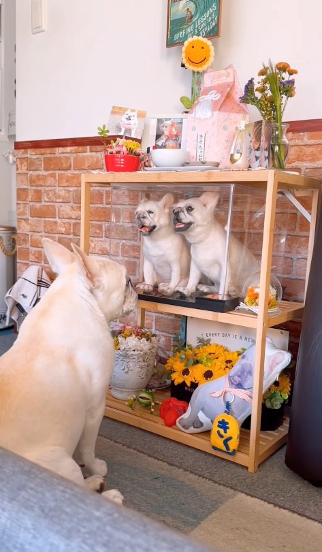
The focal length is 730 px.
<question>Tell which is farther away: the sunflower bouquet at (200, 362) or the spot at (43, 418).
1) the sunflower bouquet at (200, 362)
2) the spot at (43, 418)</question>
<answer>1) the sunflower bouquet at (200, 362)</answer>
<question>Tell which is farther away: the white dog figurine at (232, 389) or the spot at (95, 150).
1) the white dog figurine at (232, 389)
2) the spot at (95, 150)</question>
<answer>2) the spot at (95, 150)</answer>
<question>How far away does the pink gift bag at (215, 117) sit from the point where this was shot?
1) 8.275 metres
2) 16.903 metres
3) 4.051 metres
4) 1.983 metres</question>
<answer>4) 1.983 metres</answer>
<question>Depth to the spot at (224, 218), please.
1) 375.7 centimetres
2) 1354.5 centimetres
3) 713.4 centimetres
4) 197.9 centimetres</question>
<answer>4) 197.9 centimetres</answer>
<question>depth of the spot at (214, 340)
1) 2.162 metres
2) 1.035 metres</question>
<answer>1) 2.162 metres</answer>
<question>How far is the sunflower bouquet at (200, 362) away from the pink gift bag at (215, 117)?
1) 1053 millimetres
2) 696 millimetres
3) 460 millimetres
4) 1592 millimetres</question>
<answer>2) 696 millimetres</answer>
